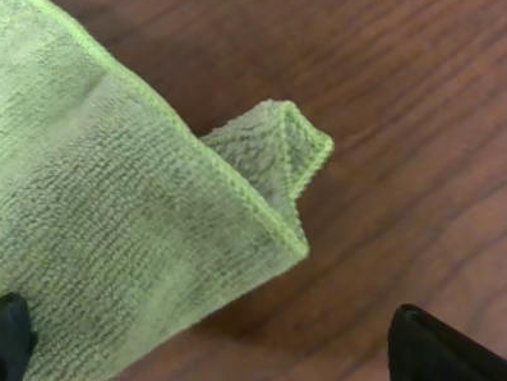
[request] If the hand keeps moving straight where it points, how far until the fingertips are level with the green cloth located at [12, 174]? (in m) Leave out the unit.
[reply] 0.029
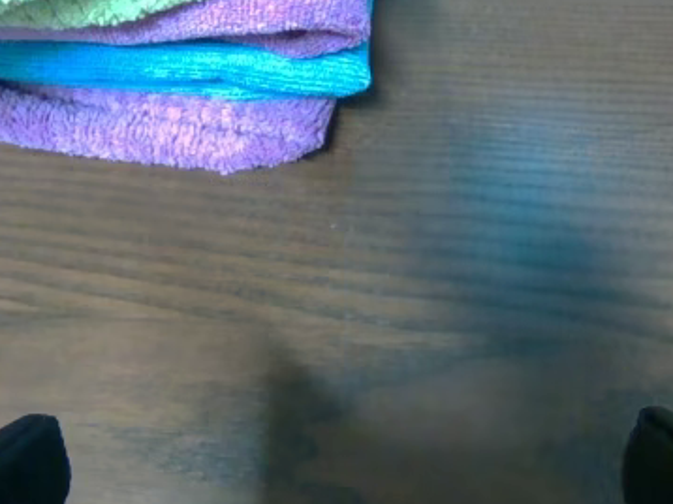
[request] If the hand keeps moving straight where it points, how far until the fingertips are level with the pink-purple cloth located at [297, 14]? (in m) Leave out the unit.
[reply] 0.107
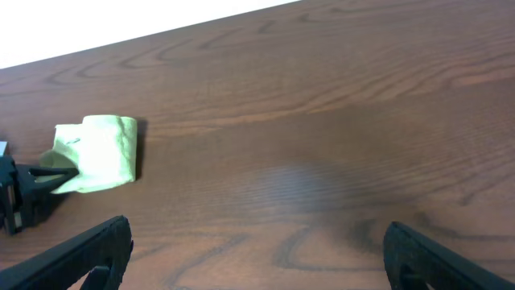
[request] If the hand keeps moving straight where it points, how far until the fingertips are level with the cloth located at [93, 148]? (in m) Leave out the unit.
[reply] 0.292
